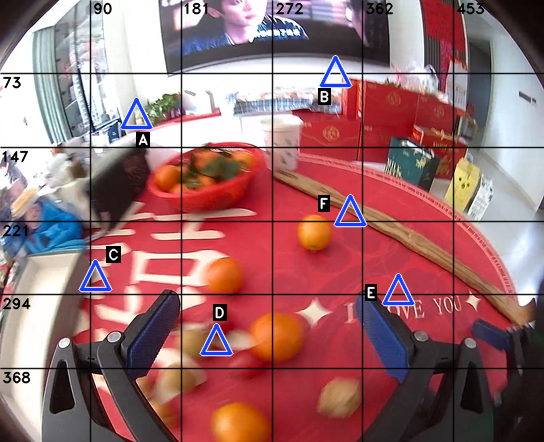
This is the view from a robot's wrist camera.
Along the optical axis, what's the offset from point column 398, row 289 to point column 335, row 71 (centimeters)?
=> Point column 335, row 71 sits 110.0 cm further back.
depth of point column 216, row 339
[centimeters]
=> Around 15.5 cm.
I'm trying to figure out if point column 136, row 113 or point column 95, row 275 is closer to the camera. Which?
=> Point column 95, row 275 is nearer the lens.
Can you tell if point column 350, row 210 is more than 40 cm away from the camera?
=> no
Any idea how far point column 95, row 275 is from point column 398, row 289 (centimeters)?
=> Just about 36.4 cm.
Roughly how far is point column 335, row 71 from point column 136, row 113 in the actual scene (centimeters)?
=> Roughly 184.7 cm in a straight line.
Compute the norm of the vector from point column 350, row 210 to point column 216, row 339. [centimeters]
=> Just about 21.3 cm.
